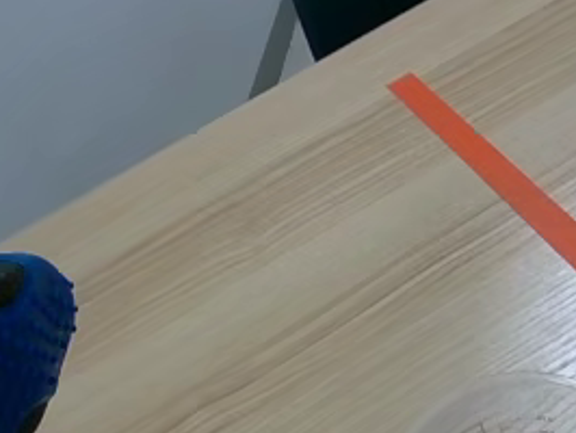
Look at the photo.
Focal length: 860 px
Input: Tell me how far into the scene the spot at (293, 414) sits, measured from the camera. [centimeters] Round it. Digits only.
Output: 42
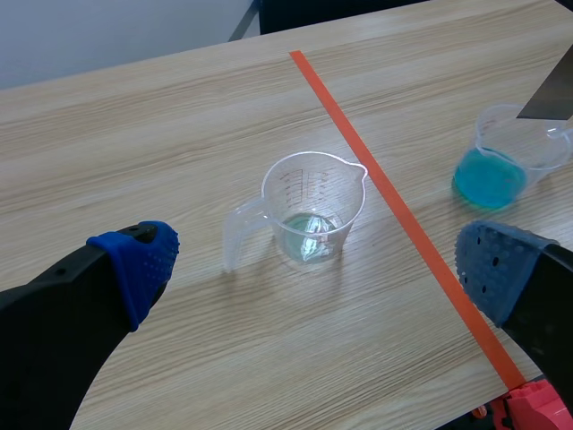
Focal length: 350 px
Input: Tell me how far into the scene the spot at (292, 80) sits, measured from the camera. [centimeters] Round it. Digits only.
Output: 53
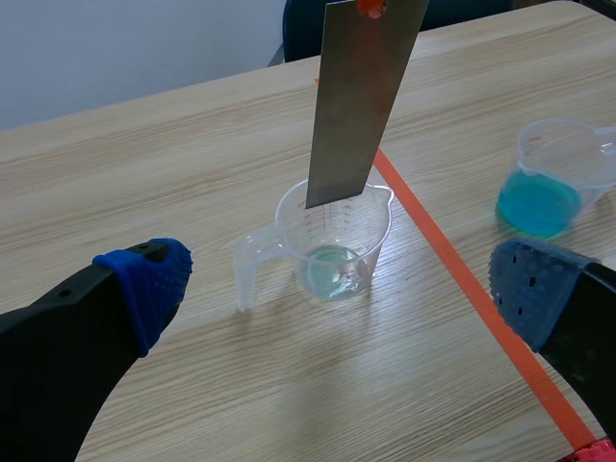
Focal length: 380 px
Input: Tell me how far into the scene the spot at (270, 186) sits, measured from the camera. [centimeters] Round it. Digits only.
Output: 44
